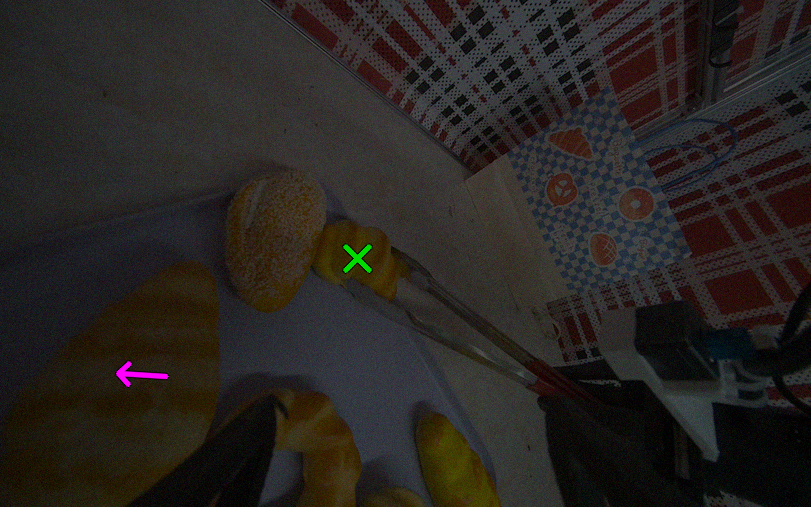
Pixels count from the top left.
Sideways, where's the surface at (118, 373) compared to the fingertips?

121 mm left.

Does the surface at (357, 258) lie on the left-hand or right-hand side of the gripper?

Left.

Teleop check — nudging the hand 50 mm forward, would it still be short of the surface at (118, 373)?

No.

